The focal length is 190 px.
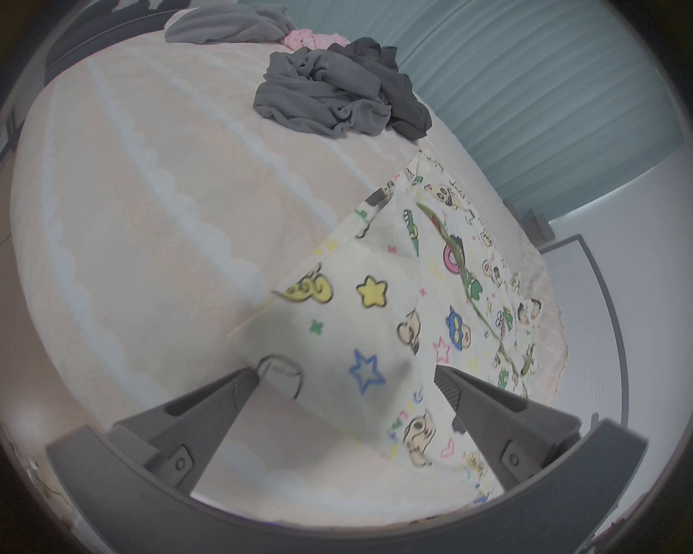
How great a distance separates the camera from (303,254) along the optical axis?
0.379ft

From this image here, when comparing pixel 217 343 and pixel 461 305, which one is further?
pixel 461 305

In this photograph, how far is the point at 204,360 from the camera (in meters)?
0.070

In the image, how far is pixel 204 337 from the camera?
74 mm

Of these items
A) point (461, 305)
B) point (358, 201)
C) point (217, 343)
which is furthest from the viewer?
point (461, 305)

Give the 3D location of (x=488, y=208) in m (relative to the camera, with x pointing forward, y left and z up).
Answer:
(0.514, -0.480, 0.231)

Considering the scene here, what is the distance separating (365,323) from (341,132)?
0.203 m

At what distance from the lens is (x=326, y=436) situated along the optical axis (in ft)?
0.282

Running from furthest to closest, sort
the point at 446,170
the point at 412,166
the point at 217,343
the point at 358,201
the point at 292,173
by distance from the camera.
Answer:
1. the point at 446,170
2. the point at 412,166
3. the point at 358,201
4. the point at 292,173
5. the point at 217,343

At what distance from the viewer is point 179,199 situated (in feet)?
0.270

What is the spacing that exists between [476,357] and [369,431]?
15.8cm

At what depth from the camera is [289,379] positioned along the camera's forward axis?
0.088 metres

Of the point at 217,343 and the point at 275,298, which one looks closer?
the point at 217,343

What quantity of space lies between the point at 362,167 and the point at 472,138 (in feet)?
4.889

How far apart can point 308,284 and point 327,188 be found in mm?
87

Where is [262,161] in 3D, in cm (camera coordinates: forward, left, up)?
(12.1, 6.3, 8.8)

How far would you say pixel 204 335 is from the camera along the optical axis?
7.4cm

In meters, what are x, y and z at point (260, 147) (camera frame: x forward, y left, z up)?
(0.124, 0.069, 0.105)

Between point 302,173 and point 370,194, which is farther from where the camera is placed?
point 370,194

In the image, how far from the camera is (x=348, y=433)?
0.092 m

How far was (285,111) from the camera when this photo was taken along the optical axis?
0.140 m

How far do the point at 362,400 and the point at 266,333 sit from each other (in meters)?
0.071

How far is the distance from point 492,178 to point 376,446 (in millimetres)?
1784
